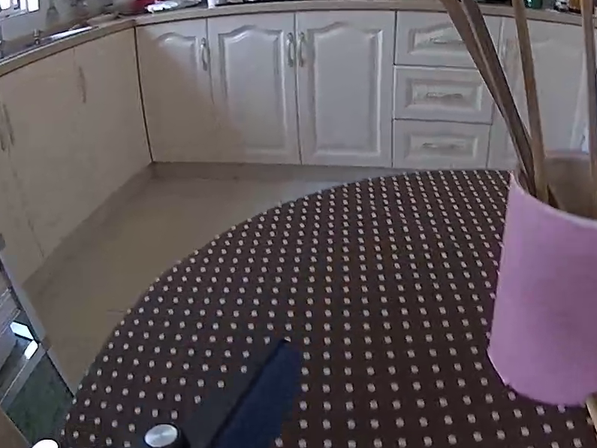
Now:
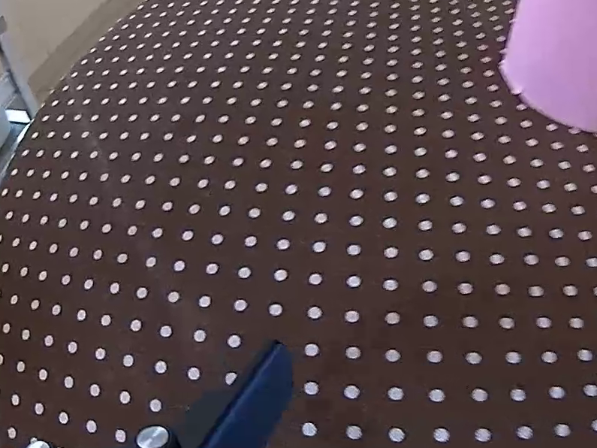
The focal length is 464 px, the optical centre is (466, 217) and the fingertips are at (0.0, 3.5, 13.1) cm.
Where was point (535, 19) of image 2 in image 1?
[512, 324]
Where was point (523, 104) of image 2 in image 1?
[512, 393]
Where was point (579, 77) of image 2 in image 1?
[559, 369]
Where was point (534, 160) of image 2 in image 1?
out of view
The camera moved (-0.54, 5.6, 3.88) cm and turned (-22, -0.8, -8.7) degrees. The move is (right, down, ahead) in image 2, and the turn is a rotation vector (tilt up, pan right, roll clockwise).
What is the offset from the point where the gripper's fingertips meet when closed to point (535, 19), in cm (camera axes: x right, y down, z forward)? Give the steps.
Same point in image 1: (512, 324)
Lens distortion: too large to triangulate
Depth ≈ 19.2 cm
Right of the camera ≈ 3.1 cm
Down from the camera ≈ -8.8 cm
Offset = (right, down, depth) - fingertips = (3.1, -8.8, 19.2) - (0.0, 3.5, 13.1) = (3.1, -12.3, 6.1) cm
Would the fingertips close on that exact spot? no
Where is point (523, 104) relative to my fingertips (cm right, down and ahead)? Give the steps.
Same point in image 1: (512, 393)
Lens distortion: too large to triangulate
Depth ≈ 21.6 cm
Right of the camera = (x - centre x) · depth / focal length = (523 - 466) · 21.6 / 464 = 2.7 cm
Down from the camera = (y - centre y) · depth / focal length = (104 - 217) · 21.6 / 464 = -5.3 cm
Offset = (right, down, depth) - fingertips = (2.7, -5.3, 21.6) - (0.0, 3.5, 13.1) = (2.7, -8.8, 8.5) cm
Would the fingertips close on that exact spot? no
